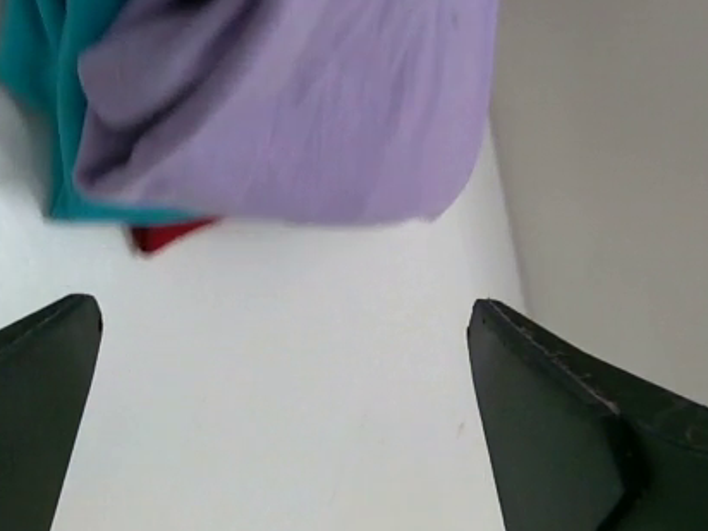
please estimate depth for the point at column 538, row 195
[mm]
Approximately 613 mm.
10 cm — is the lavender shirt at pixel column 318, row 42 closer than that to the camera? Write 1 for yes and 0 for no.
0
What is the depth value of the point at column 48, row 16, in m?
0.185 m from the camera.
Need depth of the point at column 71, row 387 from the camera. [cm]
Looks like 13.2 cm.
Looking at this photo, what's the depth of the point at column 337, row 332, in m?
0.385 m from the camera.
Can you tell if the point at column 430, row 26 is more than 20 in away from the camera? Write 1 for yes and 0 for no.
0
